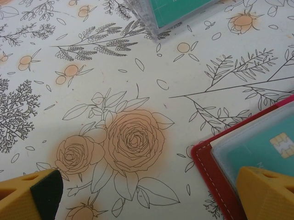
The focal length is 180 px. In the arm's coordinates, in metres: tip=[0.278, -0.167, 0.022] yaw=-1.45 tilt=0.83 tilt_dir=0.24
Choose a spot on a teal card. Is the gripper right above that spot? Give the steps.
Teal card: pixel (255, 156)
Where the gripper would land: (152, 177)
Error right in the image ≈ 0.057 m
Error up in the image ≈ 0.009 m
Image right, in the arm's axes = (cos(yaw), sin(yaw)) = (cos(-1.45), sin(-1.45)) = (0.121, -0.993)
Image up, in the arm's axes = (-sin(yaw), cos(yaw)) = (0.993, 0.121)
Move = error right · image right + error up · image up = 0.057 · (0.121, -0.993) + 0.009 · (0.993, 0.121) = (0.016, -0.056) m
Goal = tip + move = (0.278, -0.167) + (0.016, -0.056) = (0.294, -0.223) m
Distance to move = √(0.016² + (-0.056)²) = 0.058 m
Lined up (within 0.02 m)? 0.058 ≥ 0.02, so no
